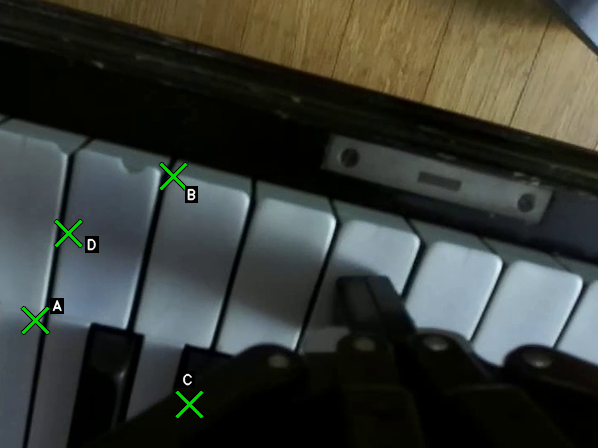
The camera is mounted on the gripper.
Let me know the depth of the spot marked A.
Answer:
approximately 0.165 metres
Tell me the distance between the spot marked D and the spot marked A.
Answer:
approximately 0.028 metres
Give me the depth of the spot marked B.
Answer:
approximately 0.157 metres
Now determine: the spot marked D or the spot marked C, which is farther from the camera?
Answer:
the spot marked D
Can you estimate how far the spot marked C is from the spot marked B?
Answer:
approximately 0.070 metres
